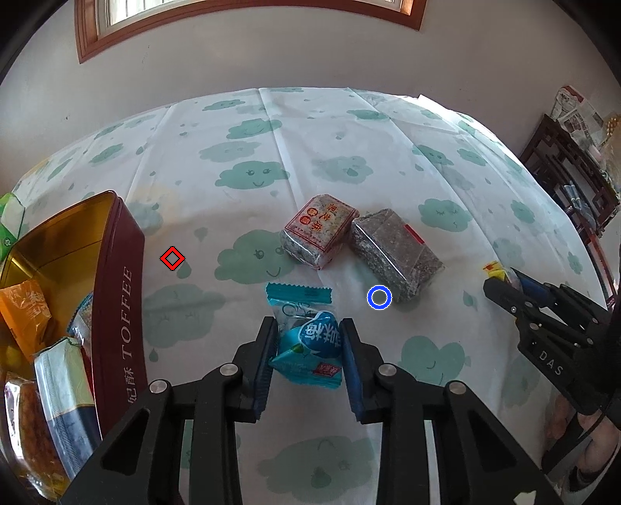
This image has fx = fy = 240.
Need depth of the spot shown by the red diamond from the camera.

~15.6 cm.

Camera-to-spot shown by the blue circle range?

~15.5 cm.

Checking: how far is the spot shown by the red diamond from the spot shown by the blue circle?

~15.0 cm.

